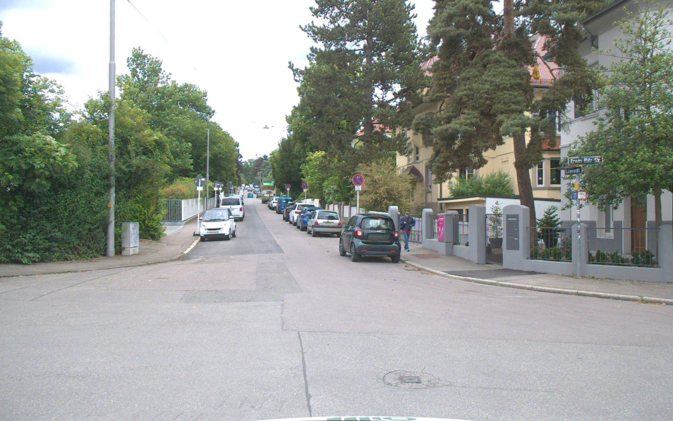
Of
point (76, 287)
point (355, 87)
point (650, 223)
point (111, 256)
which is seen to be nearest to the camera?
point (76, 287)

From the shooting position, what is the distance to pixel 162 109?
2083 inches

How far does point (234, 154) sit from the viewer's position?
68855 mm

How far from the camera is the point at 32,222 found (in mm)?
15909

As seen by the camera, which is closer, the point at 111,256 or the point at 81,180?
the point at 81,180

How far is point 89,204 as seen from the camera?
17.8m

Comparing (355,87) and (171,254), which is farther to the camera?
(355,87)

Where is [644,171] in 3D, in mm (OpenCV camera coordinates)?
(7169, -804, 13398)

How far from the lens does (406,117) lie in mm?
36918

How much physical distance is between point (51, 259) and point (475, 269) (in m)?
12.4

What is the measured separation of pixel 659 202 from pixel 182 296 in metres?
11.9

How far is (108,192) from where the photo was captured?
61.8 feet

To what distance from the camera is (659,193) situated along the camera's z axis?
568 inches

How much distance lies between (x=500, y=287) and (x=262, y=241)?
16355mm

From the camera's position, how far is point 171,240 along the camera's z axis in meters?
27.8

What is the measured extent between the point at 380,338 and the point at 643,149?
32.4 ft

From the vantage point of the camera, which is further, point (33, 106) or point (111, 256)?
point (111, 256)

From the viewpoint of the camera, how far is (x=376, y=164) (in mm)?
36017

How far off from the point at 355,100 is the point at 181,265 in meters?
22.9

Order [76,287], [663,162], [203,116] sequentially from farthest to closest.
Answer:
1. [203,116]
2. [663,162]
3. [76,287]

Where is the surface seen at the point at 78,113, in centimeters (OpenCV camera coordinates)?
(-848, -288, 1823)

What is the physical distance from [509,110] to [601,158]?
3025 mm

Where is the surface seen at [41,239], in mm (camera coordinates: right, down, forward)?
(-8524, 881, 16070)
